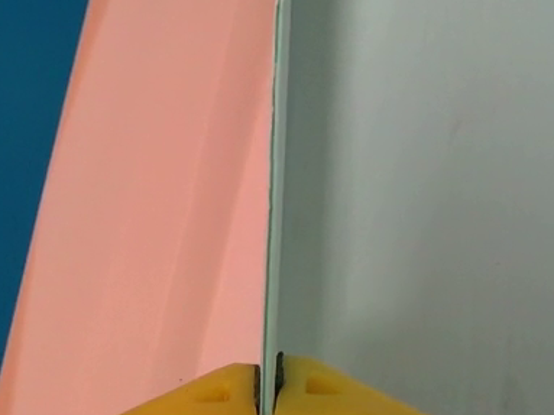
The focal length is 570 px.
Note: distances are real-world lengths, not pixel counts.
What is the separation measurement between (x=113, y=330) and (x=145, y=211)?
0.283 feet

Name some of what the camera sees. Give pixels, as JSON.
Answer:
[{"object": "blue panel", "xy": [489, 153]}]

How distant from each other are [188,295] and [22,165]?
0.487ft

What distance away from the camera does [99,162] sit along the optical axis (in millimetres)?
378

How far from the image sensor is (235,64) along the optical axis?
411 millimetres

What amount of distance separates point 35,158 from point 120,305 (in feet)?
0.385

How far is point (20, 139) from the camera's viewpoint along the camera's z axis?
35.4cm

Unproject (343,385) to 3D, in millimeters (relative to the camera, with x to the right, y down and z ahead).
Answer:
(9, 25, 82)

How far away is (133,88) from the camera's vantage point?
1.251 feet

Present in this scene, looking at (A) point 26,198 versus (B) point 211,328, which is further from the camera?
(B) point 211,328

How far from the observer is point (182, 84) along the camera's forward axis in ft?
1.299

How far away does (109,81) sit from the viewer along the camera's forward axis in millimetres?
373

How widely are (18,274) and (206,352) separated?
0.451 feet

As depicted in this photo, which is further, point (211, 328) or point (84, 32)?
point (211, 328)

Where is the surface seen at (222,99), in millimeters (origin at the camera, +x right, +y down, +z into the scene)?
(-40, -79, 411)

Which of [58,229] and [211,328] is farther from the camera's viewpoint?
[211,328]

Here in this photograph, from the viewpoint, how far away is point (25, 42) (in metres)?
0.346

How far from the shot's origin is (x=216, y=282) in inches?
16.18
